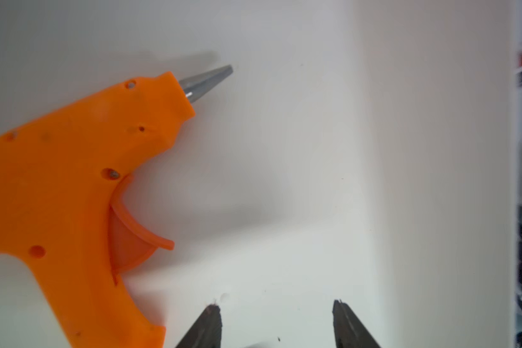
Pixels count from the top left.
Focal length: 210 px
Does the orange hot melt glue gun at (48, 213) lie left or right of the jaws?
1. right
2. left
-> 2
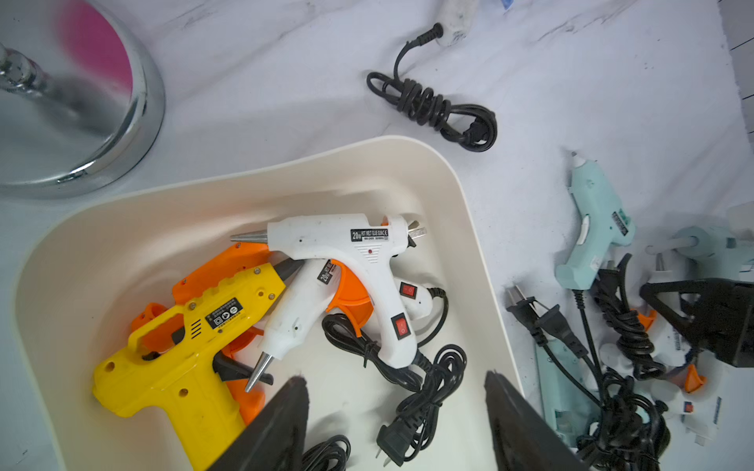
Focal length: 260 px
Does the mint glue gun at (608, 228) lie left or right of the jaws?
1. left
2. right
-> 2
